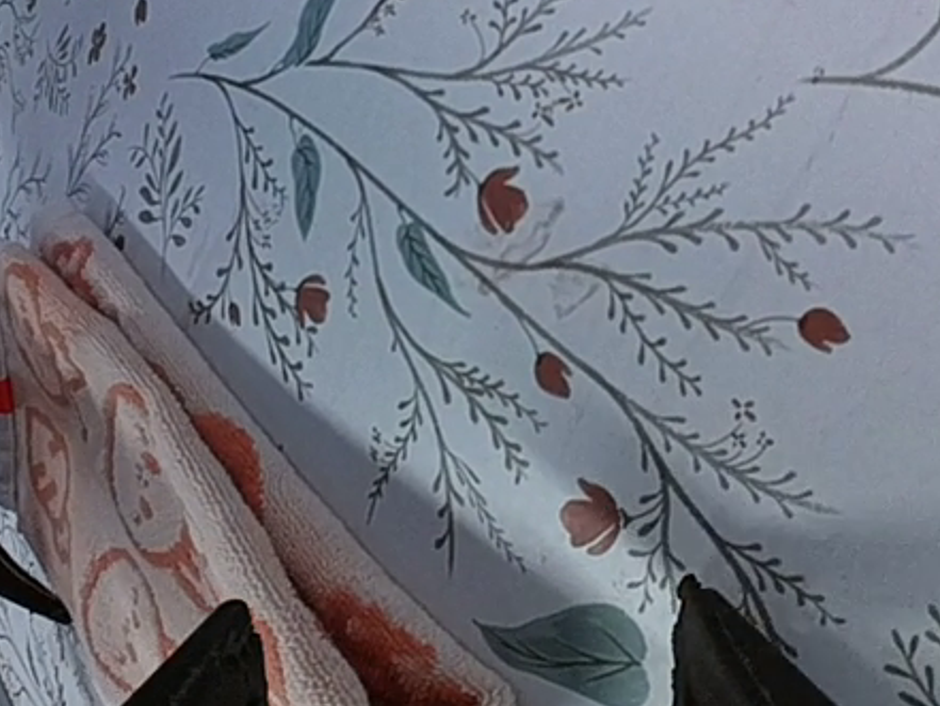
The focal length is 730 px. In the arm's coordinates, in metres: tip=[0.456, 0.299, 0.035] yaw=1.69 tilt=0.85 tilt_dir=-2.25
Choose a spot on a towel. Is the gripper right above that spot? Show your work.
Towel: pixel (160, 506)
Spot straight below the gripper: (561, 588)
Error right in the picture ≈ -0.108 m
Error up in the picture ≈ 0.002 m
Picture right, in the arm's axes = (cos(yaw), sin(yaw)) = (cos(1.69), sin(1.69)) = (-0.119, 0.993)
Picture up, in the arm's axes = (-sin(yaw), cos(yaw)) = (-0.993, -0.119)
Move = error right × picture right + error up × picture up = -0.108 × (-0.119, 0.993) + 0.002 × (-0.993, -0.119) = (0.011, -0.107) m
Target = tip + move = (0.456, 0.299) + (0.011, -0.107) = (0.467, 0.192) m
Distance to move = √(0.011² + (-0.107)²) = 0.108 m
Lined up (within 0.02 m)? 0.108 ≥ 0.02, so no
